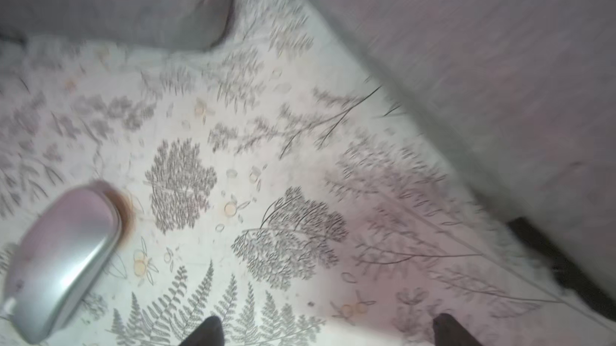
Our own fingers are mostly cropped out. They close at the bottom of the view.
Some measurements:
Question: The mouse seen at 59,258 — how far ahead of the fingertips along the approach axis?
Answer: About 0.067m.

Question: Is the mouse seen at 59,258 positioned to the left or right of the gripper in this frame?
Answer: Left, I think.

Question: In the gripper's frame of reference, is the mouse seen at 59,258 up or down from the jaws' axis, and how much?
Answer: The gripper should go 0.024m down.

